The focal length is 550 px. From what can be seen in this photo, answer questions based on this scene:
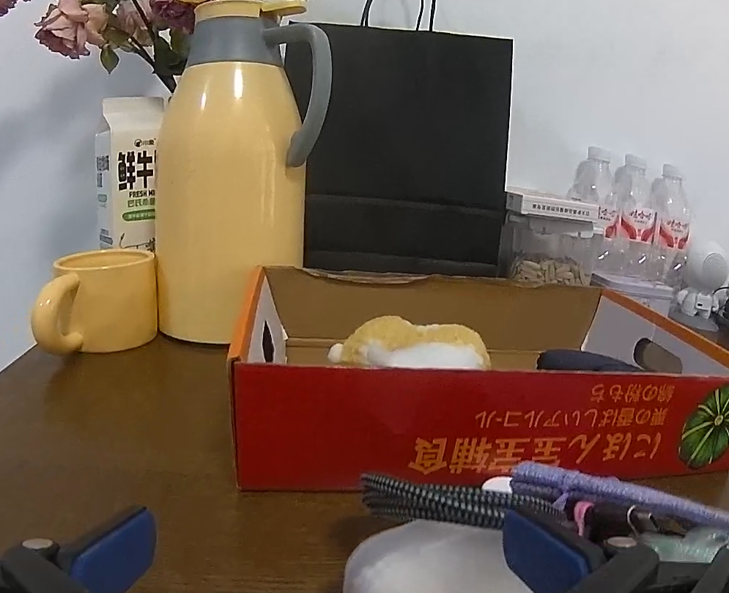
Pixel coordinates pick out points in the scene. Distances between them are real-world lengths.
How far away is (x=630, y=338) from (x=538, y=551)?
1.257ft

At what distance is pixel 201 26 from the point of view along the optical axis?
1.424ft

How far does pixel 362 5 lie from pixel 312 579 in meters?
0.667

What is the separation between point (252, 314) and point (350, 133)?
325 millimetres

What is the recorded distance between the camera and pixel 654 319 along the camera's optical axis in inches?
16.23

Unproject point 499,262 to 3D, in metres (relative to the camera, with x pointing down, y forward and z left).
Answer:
(-0.042, 0.626, -0.157)

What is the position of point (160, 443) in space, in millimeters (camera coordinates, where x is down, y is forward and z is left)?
(84, 297, 119)

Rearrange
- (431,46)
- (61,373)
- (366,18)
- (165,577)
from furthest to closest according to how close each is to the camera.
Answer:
(366,18) → (431,46) → (61,373) → (165,577)

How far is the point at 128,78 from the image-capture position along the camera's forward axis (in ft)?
2.123

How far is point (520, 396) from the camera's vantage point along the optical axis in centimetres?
25.7

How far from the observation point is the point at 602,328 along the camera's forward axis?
487mm

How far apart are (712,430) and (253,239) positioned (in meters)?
0.376

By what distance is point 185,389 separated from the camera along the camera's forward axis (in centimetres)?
37.2

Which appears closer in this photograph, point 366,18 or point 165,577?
point 165,577

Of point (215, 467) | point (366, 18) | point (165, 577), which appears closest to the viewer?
point (165, 577)

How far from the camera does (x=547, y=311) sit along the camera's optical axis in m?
0.494

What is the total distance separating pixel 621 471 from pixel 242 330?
0.753ft

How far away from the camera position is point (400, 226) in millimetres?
603

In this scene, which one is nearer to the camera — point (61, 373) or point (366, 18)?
point (61, 373)

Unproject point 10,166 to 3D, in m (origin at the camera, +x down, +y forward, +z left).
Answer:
(-0.207, 0.656, 0.501)

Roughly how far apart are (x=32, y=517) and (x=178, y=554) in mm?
82

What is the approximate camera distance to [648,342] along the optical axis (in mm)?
414
